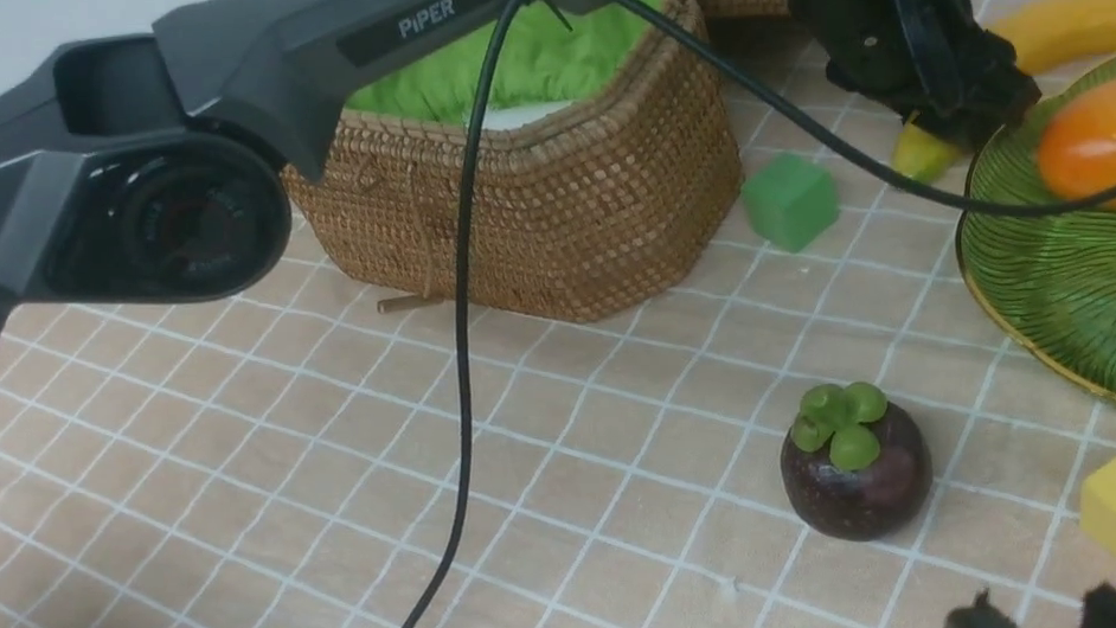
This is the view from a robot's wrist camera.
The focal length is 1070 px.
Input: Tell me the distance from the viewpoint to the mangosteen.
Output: I'd estimate 43.5 centimetres.
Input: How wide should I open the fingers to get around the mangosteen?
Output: About 6.1 centimetres across.
